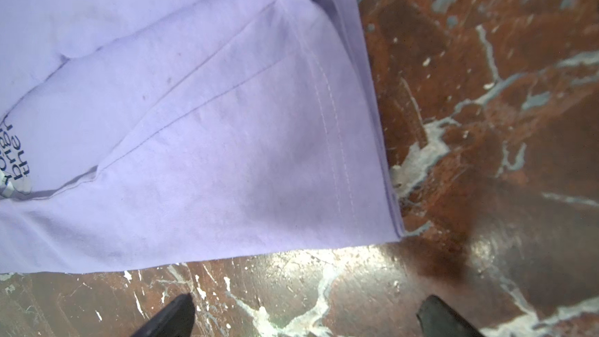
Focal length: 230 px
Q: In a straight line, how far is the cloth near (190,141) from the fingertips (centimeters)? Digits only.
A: 10.2
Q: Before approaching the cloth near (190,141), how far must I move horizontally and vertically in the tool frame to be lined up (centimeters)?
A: 6.4 left; 4.3 up
